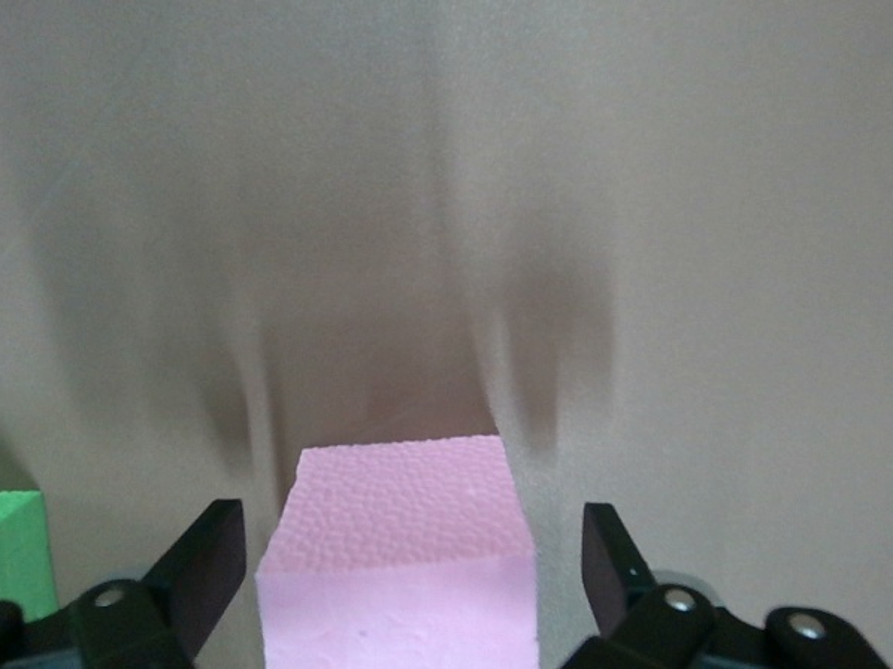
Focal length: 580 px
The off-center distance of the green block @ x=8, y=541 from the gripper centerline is 11.1 centimeters left.
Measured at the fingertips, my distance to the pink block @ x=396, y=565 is 5.1 centimeters.
